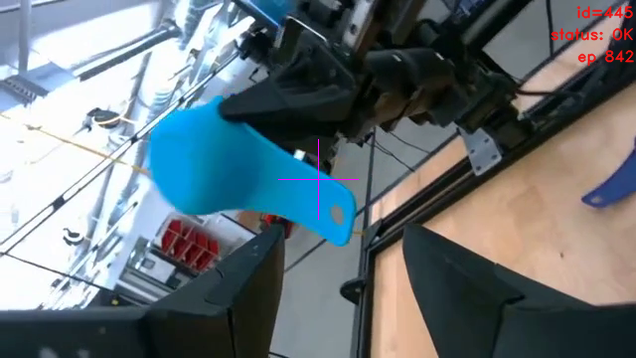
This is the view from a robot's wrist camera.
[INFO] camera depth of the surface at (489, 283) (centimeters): 6.3
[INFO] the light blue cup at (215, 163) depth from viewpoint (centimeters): 17.7
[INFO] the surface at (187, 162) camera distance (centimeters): 17.6
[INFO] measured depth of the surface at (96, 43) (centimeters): 318.0
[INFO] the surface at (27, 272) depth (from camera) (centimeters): 326.0
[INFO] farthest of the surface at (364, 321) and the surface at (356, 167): surface at (356, 167)
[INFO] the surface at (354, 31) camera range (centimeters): 20.3
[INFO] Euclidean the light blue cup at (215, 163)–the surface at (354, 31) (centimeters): 11.9
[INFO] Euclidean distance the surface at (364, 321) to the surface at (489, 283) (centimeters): 57.2
